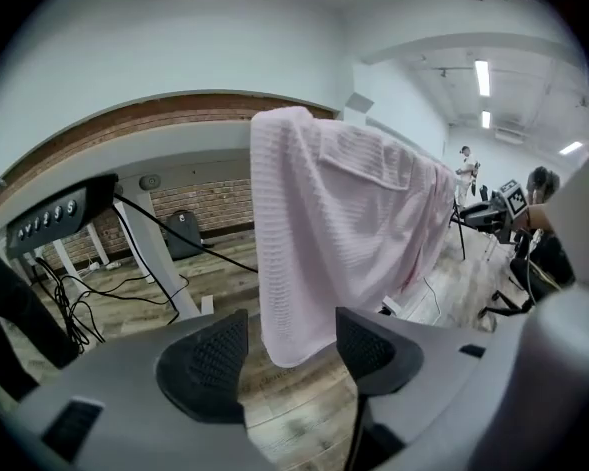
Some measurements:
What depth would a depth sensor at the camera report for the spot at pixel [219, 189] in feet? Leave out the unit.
4.5
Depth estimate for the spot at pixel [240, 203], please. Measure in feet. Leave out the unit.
5.1
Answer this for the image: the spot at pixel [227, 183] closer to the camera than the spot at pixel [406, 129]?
yes
